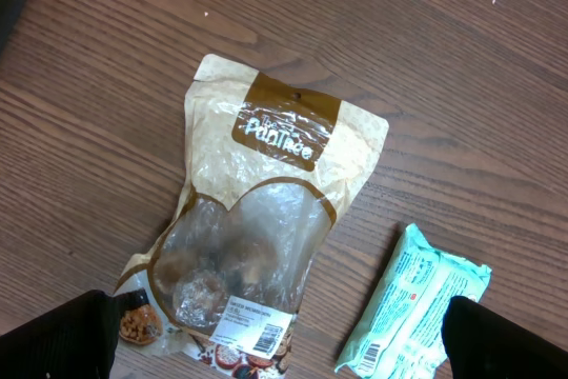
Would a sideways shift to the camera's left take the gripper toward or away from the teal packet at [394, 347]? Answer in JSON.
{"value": "away from"}
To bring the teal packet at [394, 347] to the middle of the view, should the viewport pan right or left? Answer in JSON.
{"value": "right"}
